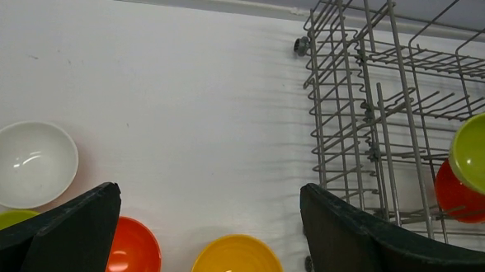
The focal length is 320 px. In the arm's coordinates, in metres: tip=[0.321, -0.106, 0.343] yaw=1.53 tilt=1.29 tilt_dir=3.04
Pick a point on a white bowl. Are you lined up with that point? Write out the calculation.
White bowl: pixel (27, 162)
Where the gripper would land, going straight down: (173, 253)
Gap right in the image: about -0.204 m
Gap up in the image: about 0.115 m
Image right, in the arm's axes = (cos(yaw), sin(yaw)) = (cos(1.53), sin(1.53)) = (0.041, 0.999)
Image up, in the arm's axes = (-sin(yaw), cos(yaw)) = (-0.999, 0.041)
Move = gap right * image right + gap up * image up = -0.204 * (0.041, 0.999) + 0.115 * (-0.999, 0.041) = (-0.123, -0.199) m
Goal = tip + move = (0.321, -0.106) + (-0.123, -0.199) = (0.198, -0.305) m
Length of the move = sqrt((-0.123)^2 + (-0.199)^2) = 0.234 m
Lined up (within 0.02 m)? 0.234 >= 0.02, so no
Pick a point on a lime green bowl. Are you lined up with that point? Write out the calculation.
Lime green bowl: pixel (467, 148)
Where the gripper would land, going straight down: (173, 253)
Gap right in the image: about 0.354 m
Gap up in the image: about 0.114 m
Image right, in the arm's axes = (cos(yaw), sin(yaw)) = (cos(1.53), sin(1.53)) = (0.041, 0.999)
Image up, in the arm's axes = (-sin(yaw), cos(yaw)) = (-0.999, 0.041)
Move = gap right * image right + gap up * image up = 0.354 * (0.041, 0.999) + 0.114 * (-0.999, 0.041) = (-0.099, 0.358) m
Goal = tip + move = (0.321, -0.106) + (-0.099, 0.358) = (0.222, 0.252) m
Length of the move = sqrt((-0.099)^2 + 0.358^2) = 0.371 m
Lined up (within 0.02 m)? 0.371 >= 0.02, so no
